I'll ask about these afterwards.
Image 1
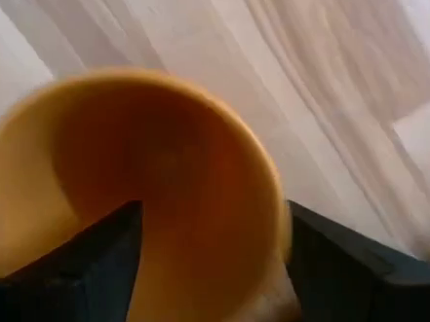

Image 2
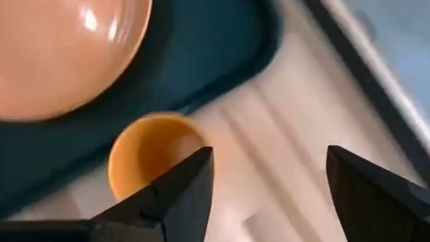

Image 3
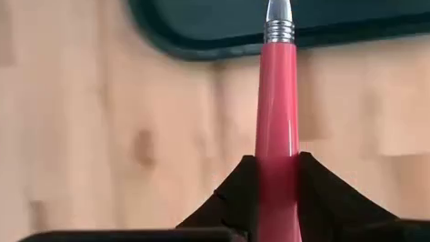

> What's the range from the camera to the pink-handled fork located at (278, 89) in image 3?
4.0 inches
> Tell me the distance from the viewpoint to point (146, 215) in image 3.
10.0 inches
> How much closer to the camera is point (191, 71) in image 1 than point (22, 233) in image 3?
4.3 inches
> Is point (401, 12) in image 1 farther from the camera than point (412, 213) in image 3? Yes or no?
No
